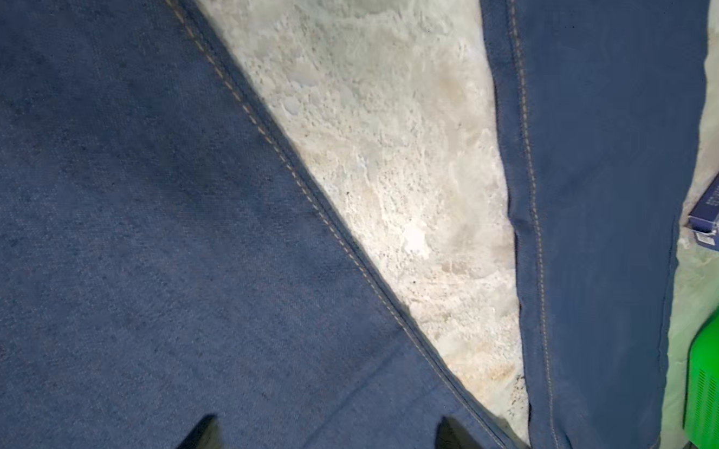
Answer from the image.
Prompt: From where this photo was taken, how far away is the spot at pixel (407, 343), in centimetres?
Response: ~21.9 cm

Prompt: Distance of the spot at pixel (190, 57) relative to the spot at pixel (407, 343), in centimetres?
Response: ~17.7 cm

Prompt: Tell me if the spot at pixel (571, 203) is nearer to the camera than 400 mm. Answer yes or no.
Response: yes

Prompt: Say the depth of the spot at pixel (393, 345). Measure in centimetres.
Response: ~21.3 cm

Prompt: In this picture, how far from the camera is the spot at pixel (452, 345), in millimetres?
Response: ~246 mm

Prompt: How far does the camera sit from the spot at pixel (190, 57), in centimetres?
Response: ~11.2 cm

